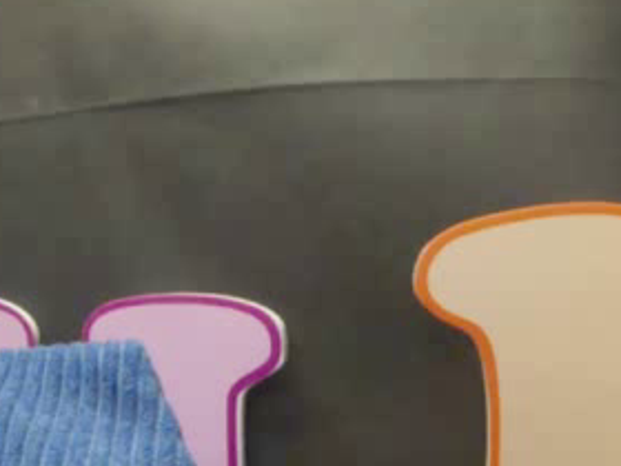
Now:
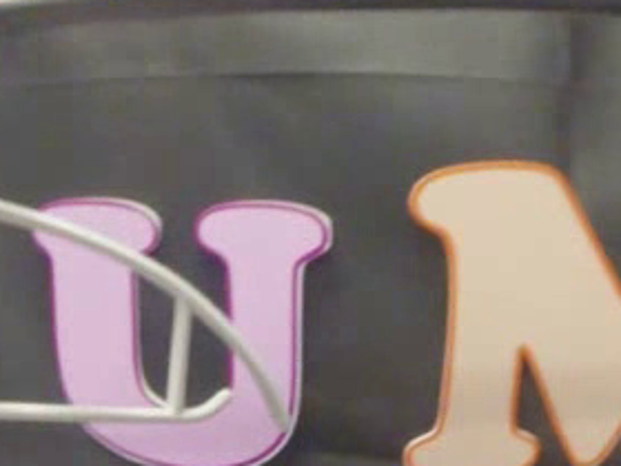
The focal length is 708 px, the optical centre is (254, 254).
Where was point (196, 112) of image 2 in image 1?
[87, 159]
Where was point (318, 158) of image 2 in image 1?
[266, 220]
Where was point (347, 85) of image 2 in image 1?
[306, 104]
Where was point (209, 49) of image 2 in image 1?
[107, 70]
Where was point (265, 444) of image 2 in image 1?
out of view
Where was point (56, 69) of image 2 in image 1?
out of view
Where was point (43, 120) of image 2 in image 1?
out of view
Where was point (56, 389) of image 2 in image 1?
out of view
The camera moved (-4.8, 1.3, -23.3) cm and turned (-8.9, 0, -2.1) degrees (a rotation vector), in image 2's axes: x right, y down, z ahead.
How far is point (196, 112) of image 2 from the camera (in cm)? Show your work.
Match in image 1: (87, 159)
Lens distortion: too large to triangulate
Depth: about 65.8 cm
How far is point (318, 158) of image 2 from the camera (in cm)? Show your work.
Match in image 1: (266, 220)
Lens distortion: too large to triangulate
Depth: about 62.1 cm
